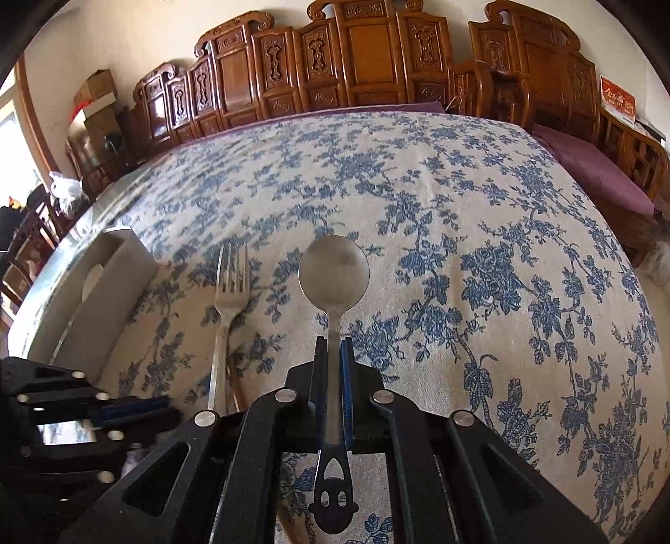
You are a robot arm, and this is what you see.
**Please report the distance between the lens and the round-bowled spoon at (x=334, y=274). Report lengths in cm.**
15.3 centimetres.

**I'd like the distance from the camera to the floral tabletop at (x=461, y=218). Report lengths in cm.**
20.4 centimetres.

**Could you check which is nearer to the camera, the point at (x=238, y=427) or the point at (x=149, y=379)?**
The point at (x=238, y=427).

